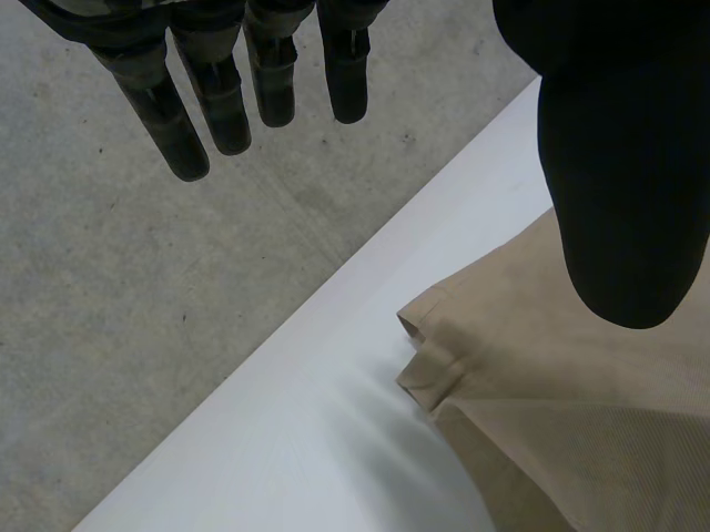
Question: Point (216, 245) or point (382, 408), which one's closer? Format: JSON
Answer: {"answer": "point (382, 408)"}

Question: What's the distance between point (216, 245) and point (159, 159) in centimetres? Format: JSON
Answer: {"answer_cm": 13.0}

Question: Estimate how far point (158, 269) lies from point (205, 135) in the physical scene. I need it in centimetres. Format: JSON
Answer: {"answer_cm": 18.6}

